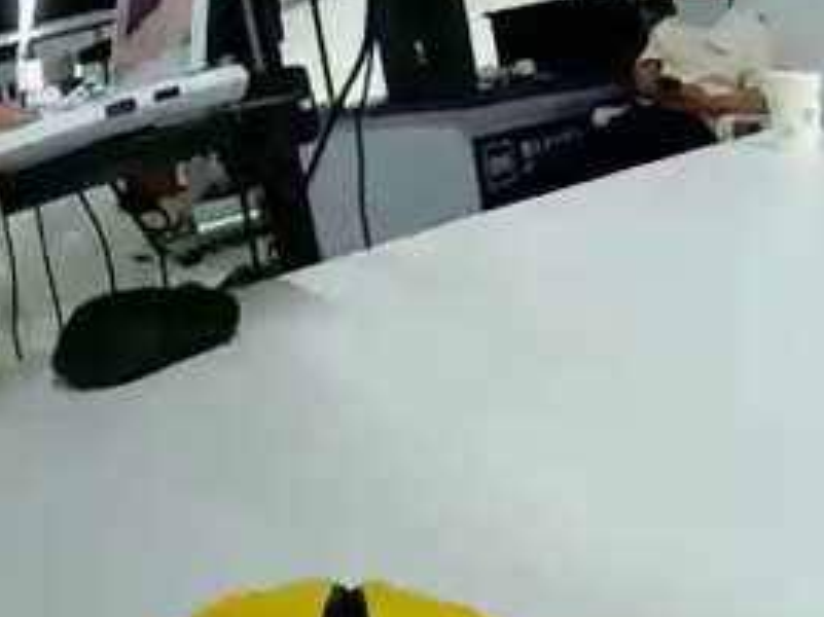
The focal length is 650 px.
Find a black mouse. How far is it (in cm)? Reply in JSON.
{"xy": [146, 328], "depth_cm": 31.8}
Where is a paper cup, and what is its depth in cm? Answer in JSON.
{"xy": [791, 109], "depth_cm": 53.9}
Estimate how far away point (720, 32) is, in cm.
171.2
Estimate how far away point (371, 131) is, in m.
2.386
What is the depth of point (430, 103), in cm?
240.1
